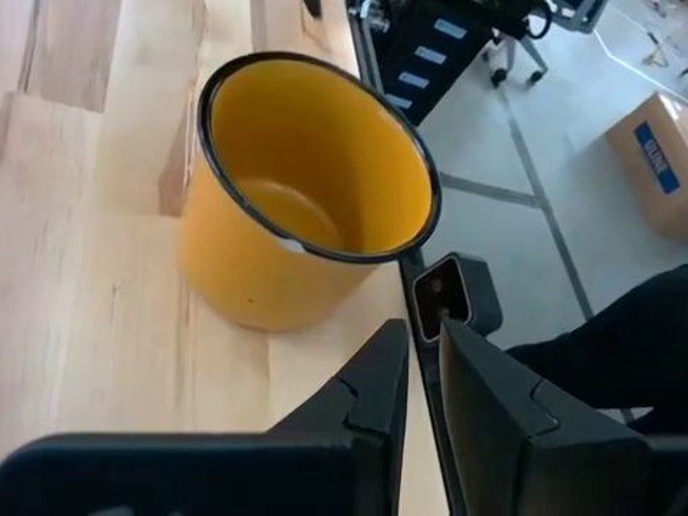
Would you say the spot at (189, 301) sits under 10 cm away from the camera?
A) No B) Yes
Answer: A
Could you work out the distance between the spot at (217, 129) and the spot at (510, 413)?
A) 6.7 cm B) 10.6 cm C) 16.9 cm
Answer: C
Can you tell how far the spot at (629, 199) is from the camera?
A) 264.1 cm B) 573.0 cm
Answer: A
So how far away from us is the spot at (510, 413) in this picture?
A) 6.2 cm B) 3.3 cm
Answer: A
